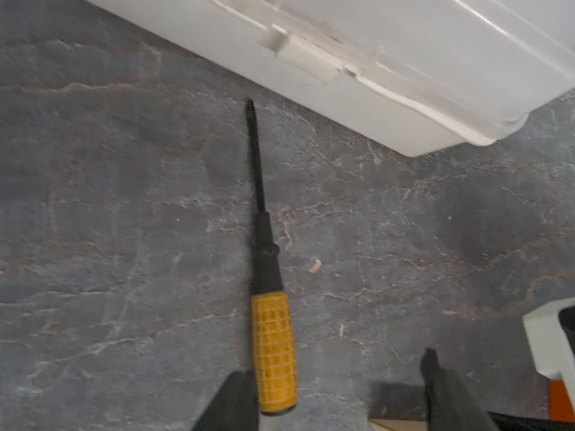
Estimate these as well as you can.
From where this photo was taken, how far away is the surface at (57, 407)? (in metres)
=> 0.204 metres
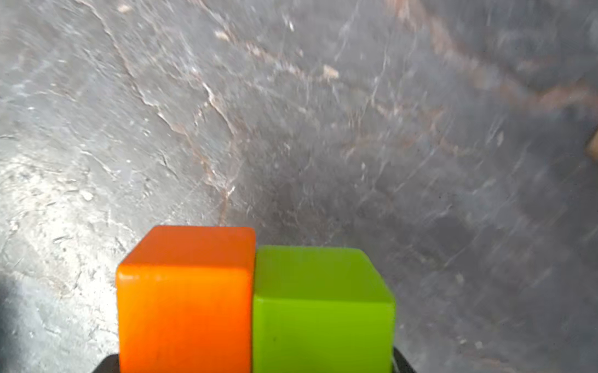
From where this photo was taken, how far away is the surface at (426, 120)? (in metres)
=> 0.163 metres
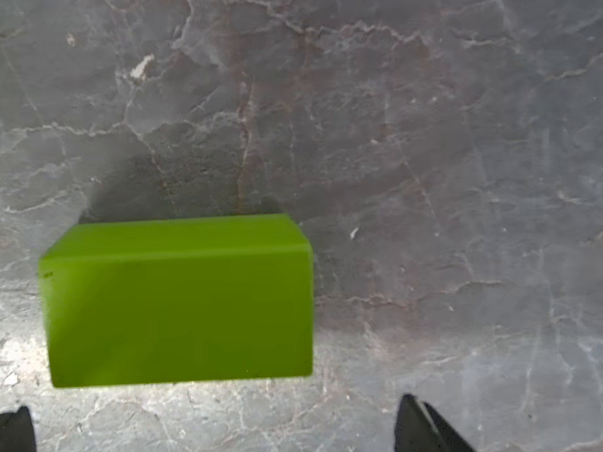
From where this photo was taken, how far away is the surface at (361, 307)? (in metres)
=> 0.142 metres
